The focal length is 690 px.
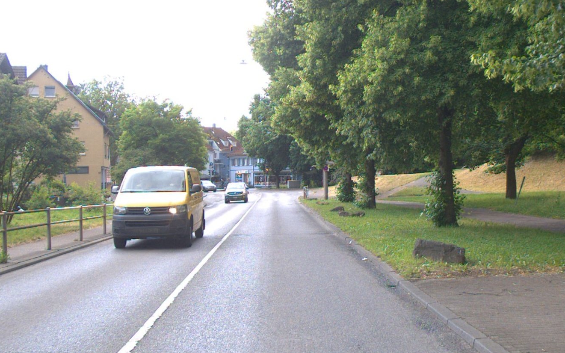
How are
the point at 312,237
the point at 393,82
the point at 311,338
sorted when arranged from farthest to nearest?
the point at 312,237
the point at 393,82
the point at 311,338

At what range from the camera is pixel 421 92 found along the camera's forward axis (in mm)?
16043

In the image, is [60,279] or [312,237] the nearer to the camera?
[60,279]

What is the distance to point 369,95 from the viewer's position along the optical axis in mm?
16329

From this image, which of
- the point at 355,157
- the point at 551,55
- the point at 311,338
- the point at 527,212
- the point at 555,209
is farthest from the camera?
the point at 355,157

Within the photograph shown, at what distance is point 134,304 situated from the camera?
352 inches

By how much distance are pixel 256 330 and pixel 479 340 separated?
7.45 ft

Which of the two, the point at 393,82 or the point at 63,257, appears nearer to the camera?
the point at 63,257

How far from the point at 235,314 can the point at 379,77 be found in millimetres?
8927

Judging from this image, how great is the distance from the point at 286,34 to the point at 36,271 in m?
22.0

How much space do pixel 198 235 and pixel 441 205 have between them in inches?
286

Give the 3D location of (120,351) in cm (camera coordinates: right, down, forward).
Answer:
(-151, 155, 645)

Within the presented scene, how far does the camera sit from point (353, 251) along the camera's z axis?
1557 cm

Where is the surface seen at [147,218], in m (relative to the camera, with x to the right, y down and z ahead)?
(-3.30, 0.97, 16.90)

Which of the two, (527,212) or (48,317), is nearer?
(48,317)

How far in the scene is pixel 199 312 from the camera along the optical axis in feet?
27.4

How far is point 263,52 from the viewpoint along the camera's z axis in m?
32.8

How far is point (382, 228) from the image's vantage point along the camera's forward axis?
1991cm

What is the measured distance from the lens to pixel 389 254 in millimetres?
13612

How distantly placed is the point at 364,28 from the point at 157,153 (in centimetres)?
3246

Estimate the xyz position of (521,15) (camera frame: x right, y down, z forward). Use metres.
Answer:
(2.62, -1.68, 7.54)

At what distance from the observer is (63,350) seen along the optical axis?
6496mm

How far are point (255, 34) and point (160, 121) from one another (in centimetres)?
1766
